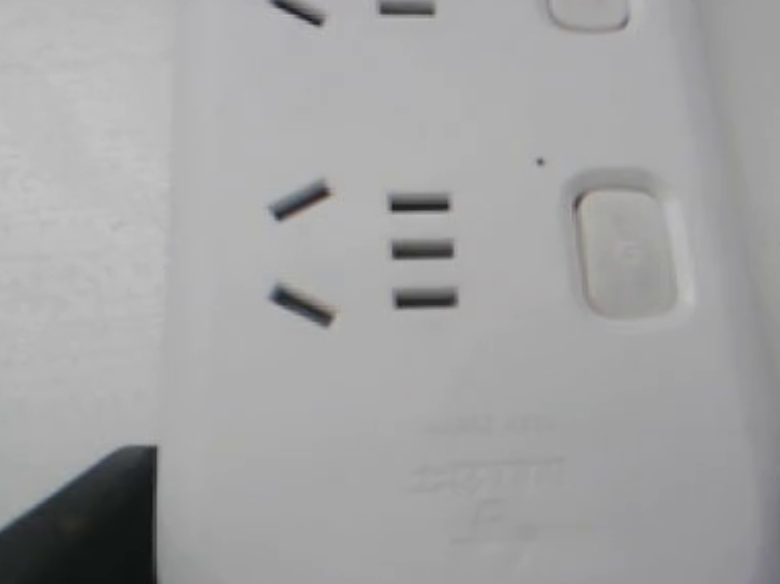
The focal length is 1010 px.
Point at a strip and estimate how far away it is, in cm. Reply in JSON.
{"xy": [459, 358], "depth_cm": 11.9}
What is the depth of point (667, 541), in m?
0.114
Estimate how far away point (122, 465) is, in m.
0.113
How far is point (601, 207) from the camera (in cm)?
12.9
